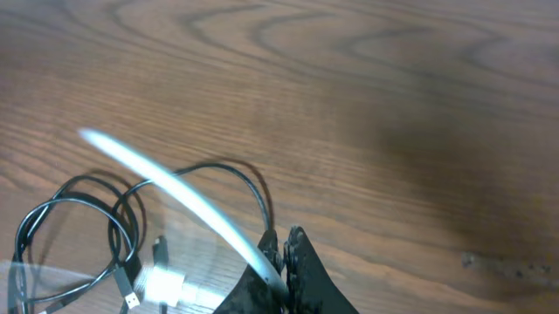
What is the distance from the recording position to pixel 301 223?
281mm

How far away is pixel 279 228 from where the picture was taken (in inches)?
11.10

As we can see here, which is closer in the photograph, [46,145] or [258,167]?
[258,167]

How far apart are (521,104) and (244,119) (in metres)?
0.289

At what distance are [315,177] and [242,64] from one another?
0.159m

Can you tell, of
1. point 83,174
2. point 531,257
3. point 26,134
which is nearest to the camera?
point 531,257

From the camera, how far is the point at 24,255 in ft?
0.988

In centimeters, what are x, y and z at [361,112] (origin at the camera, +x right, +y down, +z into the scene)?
(9.0, -4.6, 30.4)

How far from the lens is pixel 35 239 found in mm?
304

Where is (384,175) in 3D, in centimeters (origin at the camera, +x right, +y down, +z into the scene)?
(10.9, 2.0, 28.5)

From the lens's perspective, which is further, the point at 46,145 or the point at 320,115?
the point at 46,145

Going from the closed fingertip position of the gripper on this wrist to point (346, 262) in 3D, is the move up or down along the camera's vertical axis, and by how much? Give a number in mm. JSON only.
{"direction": "down", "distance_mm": 67}

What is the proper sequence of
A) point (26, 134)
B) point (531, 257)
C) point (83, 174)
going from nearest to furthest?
point (531, 257) < point (83, 174) < point (26, 134)

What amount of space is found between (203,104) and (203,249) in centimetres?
15.9

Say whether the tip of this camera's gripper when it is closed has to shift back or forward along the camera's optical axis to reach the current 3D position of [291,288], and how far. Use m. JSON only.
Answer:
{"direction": "back", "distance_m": 0.031}

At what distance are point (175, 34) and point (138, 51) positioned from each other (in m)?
0.051

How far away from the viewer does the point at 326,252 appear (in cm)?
27.2

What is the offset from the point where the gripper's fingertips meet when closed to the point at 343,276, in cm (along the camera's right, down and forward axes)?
(6.3, 7.8, 17.0)

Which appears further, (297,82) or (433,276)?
(297,82)

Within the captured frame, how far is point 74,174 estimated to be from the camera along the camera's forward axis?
31.9 centimetres

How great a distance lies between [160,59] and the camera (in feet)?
1.136

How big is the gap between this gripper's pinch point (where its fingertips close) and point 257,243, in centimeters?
19.4

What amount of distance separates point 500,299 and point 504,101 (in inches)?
7.60

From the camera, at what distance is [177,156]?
312mm

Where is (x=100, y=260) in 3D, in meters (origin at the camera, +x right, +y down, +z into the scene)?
(-0.184, 0.109, 0.292)

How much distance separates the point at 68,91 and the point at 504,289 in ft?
1.678

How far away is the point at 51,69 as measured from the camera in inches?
14.15
